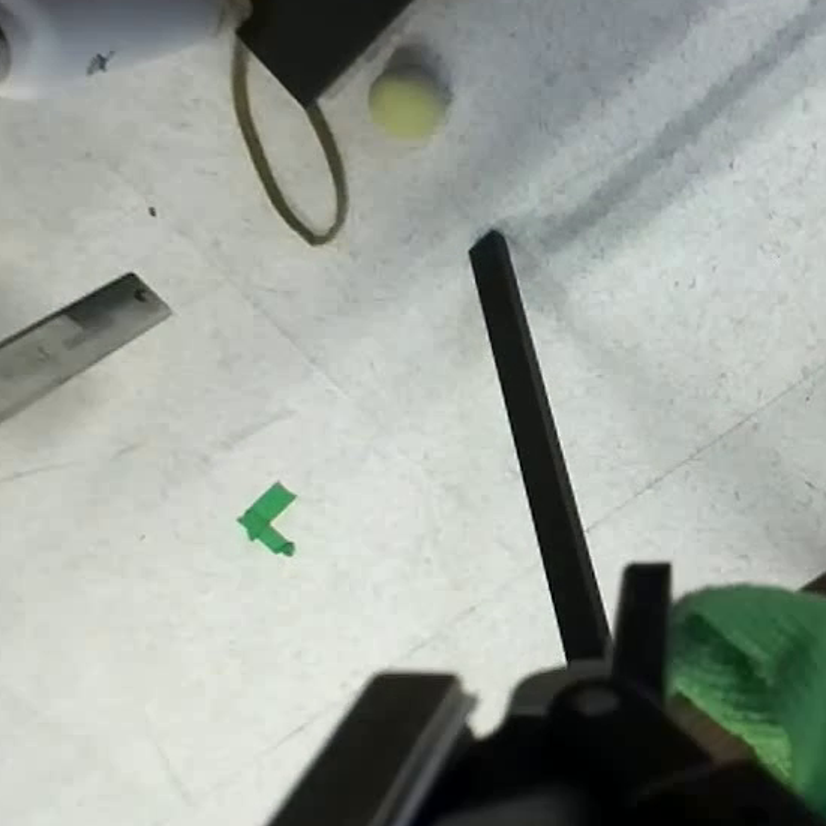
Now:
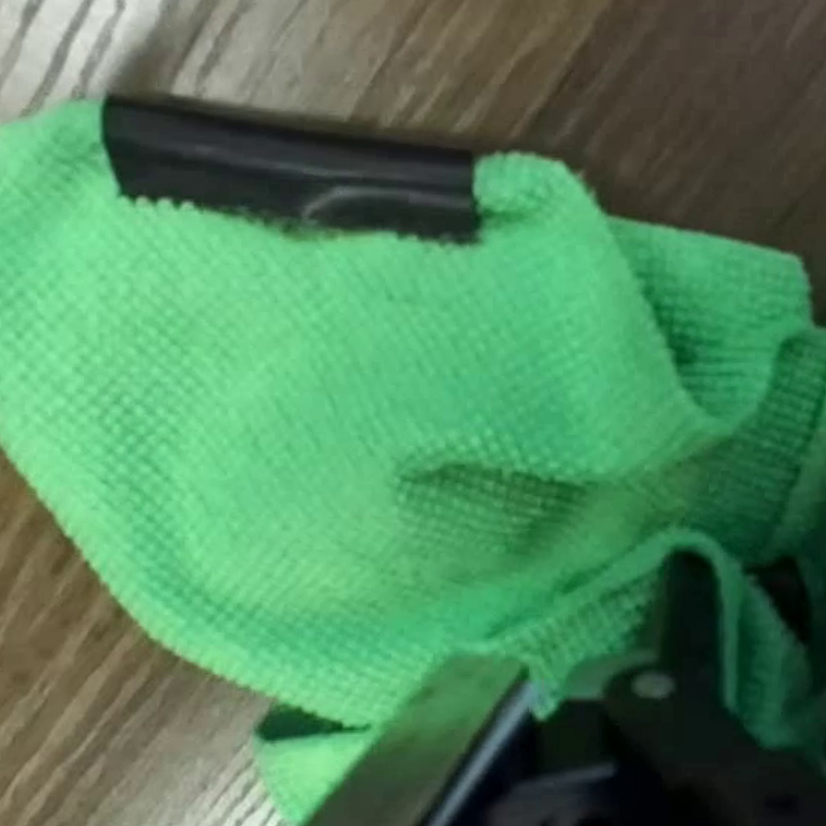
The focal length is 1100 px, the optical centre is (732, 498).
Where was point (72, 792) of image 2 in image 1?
out of view
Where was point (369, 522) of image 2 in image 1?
out of view
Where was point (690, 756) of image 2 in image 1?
on the gripper
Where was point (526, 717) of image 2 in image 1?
on the gripper
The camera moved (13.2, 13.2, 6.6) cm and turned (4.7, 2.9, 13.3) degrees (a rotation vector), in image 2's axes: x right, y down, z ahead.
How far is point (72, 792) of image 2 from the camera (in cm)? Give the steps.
Match in image 1: out of view, so can't triangulate
Depth ≈ 19.8 cm
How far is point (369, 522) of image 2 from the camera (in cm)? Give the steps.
Match in image 1: out of view, so can't triangulate
Depth ≈ 16.0 cm
